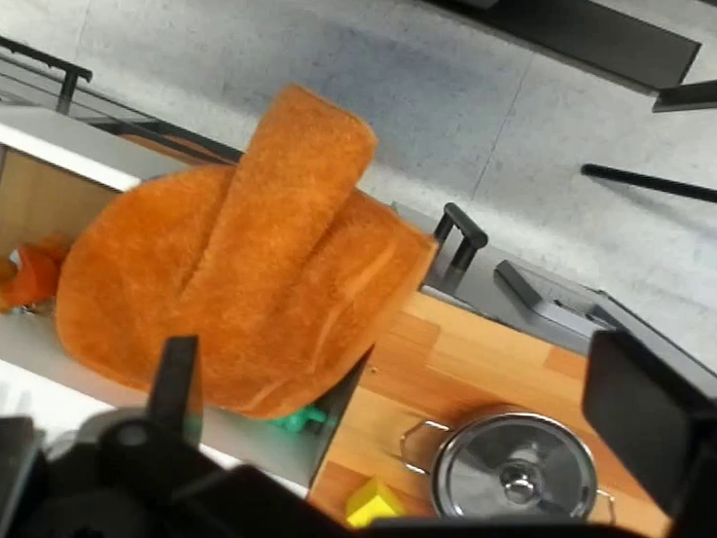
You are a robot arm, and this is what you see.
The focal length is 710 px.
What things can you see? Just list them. Orange cloth, open drawer, lidded metal pot, yellow block, green object, wooden surface, pale floor
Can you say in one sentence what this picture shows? An orange cloth lies over an open drawer beside a wooden surface that holds a metal pot and a yellow block.
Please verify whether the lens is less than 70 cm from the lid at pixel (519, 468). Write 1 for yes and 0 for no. 1
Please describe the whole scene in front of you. I'm looking down at an open drawer with a fuzzy orange cloth draped across it and a few items partly visible inside, including something green. Next to it is a wooden surface with a lidded metal pot and a small yellow block. Beyond that is a pale floor with some black objects on it, and dark gripper parts show at the bottom and right edges.
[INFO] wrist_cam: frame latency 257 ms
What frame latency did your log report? 257 ms
